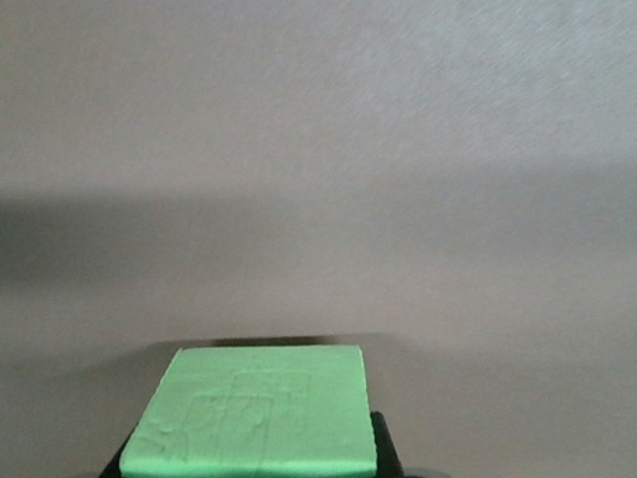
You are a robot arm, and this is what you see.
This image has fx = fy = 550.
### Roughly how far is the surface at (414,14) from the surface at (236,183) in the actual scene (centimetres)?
around 7.9 centimetres

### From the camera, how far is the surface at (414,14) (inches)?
around 6.9 inches

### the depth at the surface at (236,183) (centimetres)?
around 18.2 centimetres

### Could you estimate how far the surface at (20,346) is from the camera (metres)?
around 0.188 metres

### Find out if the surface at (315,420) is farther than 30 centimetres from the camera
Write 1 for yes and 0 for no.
0

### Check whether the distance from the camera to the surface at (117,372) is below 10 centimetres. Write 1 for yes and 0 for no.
0

